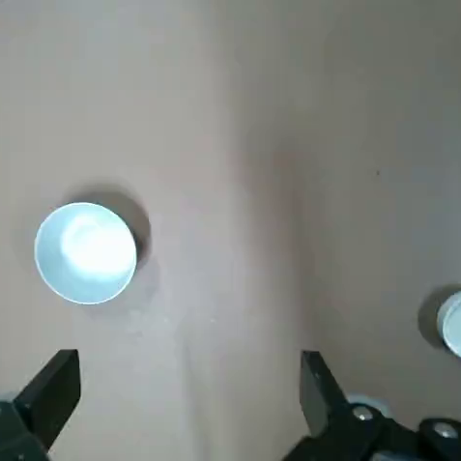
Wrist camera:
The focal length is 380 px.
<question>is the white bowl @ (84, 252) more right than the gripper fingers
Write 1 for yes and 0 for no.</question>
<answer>0</answer>
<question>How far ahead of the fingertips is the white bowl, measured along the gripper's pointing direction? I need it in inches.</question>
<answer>approximately 12.3 inches</answer>
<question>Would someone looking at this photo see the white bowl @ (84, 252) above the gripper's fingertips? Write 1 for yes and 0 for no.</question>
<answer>1</answer>
